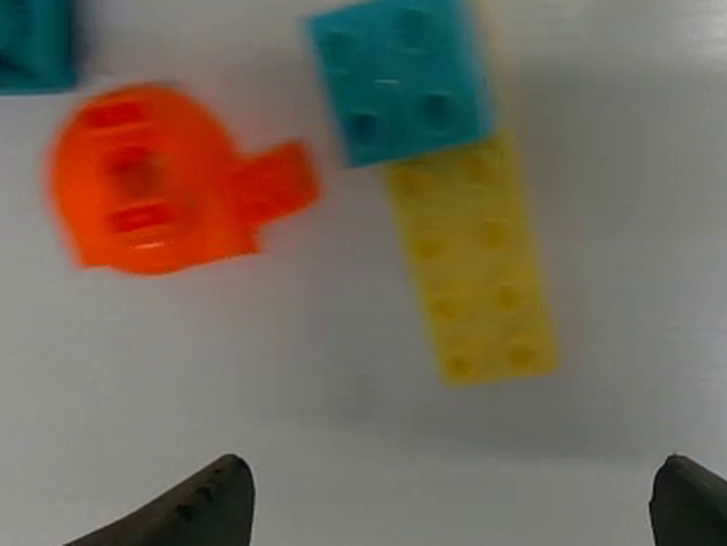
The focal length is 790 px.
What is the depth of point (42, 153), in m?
0.214
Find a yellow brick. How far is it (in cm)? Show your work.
Location: (458, 199)
Edge pixels: (415, 281), (535, 250)
Span in the image = √((535 - 415)² + (281 - 250)²) = 124 px
Physical span ≈ 3.1 cm
Distance from the camera = focal length × physical span / span in the image = 790 × 3.1 / 124 = 19.8 cm
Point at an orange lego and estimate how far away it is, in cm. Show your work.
Location: (156, 193)
Edge pixels: (54, 202), (299, 143)
Span in the image = √((299 - 54)² + (202 - 143)²) = 252 px
Physical span ≈ 6.3 cm
Distance from the camera = focal length × physical span / span in the image = 790 × 6.3 / 252 = 19.8 cm
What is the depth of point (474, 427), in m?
0.224
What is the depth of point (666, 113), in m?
0.178
